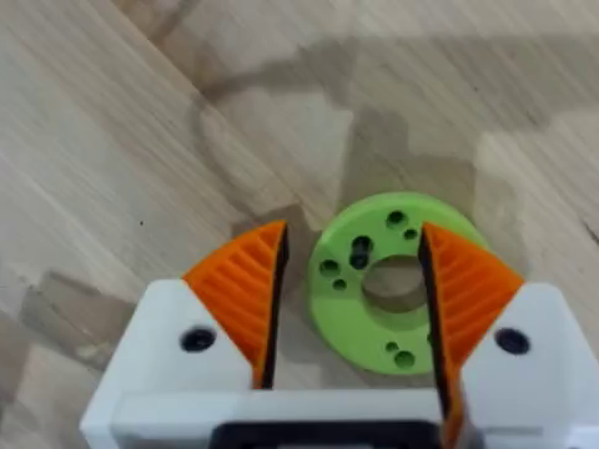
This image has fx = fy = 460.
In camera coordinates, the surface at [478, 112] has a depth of 20 cm.
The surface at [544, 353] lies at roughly 11 cm from the camera.
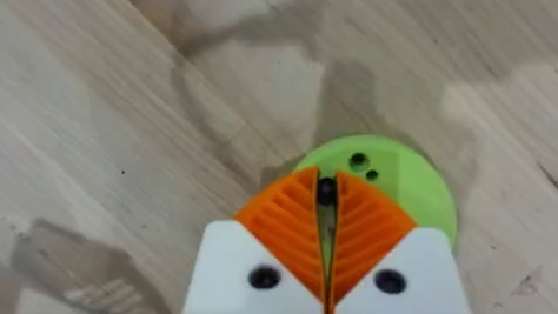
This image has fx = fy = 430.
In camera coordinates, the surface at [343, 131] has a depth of 22 cm.
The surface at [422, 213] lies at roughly 21 cm from the camera.
